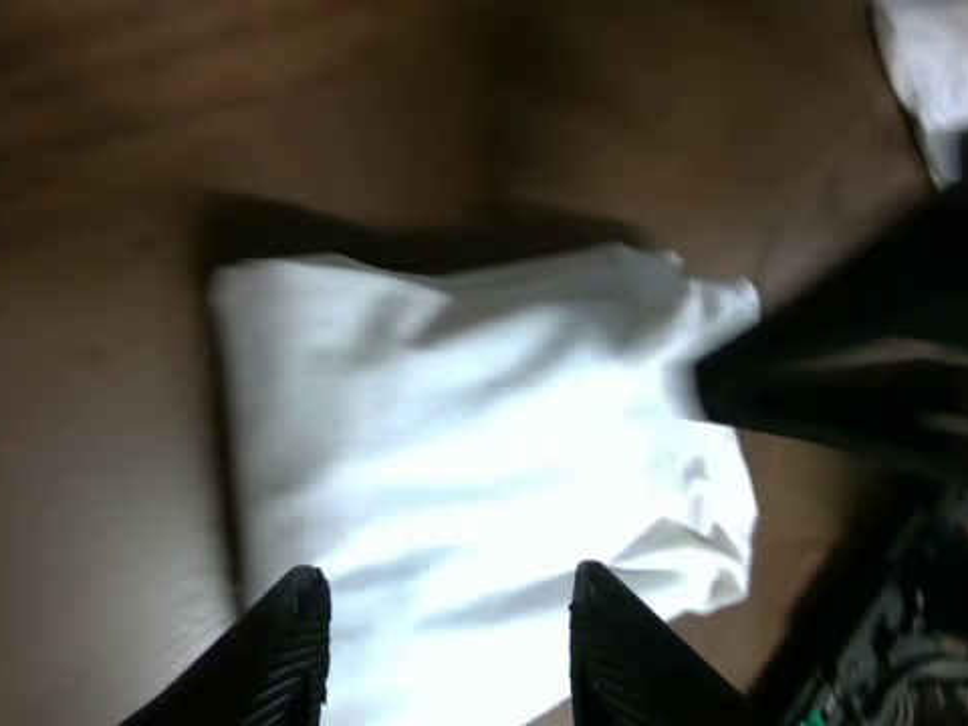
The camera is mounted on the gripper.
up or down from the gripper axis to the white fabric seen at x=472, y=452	Down.
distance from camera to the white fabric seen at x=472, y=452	21.7 cm.
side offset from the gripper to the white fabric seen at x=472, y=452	Right by 1.3 cm.
